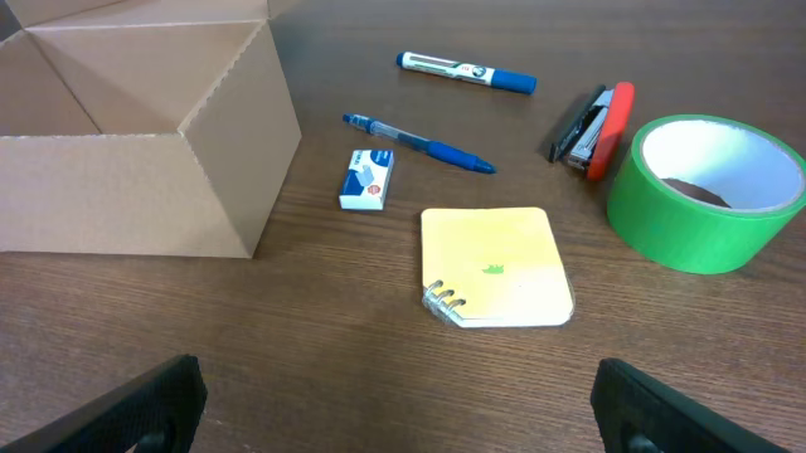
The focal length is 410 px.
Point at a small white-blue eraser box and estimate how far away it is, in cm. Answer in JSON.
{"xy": [365, 186], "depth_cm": 29.0}
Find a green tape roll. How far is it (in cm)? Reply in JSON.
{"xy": [698, 151], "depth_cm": 27.0}
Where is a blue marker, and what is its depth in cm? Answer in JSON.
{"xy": [471, 73], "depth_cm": 38.4}
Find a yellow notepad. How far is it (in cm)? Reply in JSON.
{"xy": [491, 256], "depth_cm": 24.5}
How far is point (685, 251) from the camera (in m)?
0.231
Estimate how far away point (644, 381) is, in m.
0.078
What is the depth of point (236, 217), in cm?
25.2
